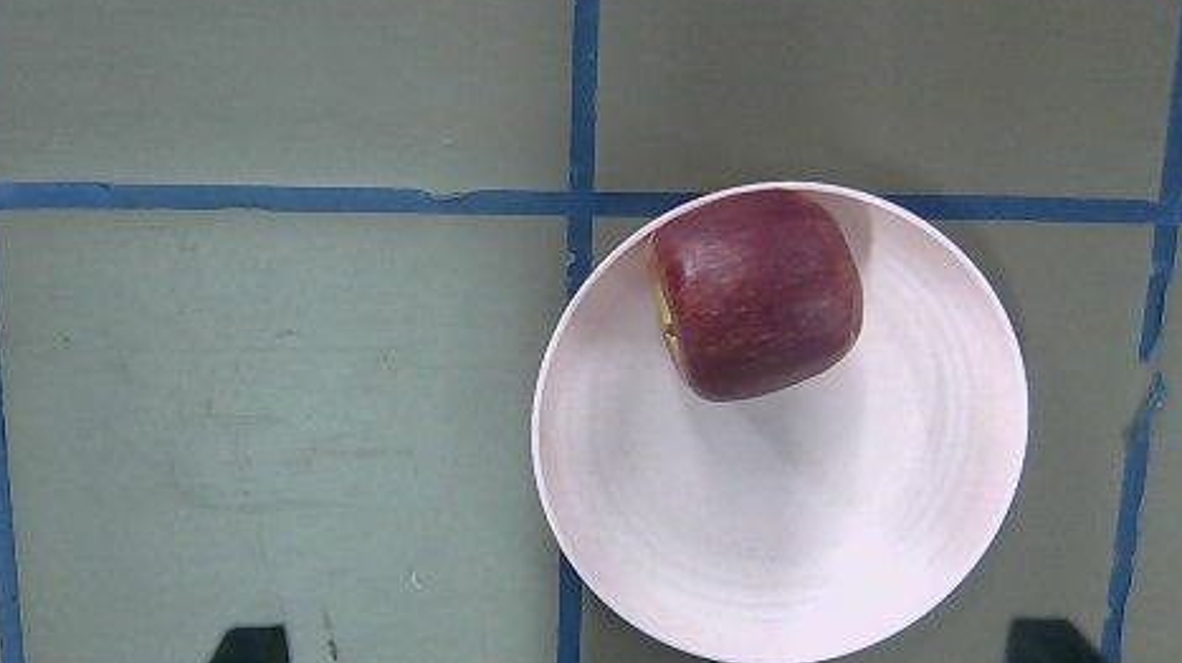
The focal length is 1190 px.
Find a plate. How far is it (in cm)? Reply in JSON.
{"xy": [783, 527], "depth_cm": 50.0}
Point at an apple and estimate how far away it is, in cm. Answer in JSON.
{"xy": [760, 304], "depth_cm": 40.2}
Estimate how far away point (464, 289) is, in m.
0.483
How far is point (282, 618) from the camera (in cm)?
51.0
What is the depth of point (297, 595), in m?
0.508
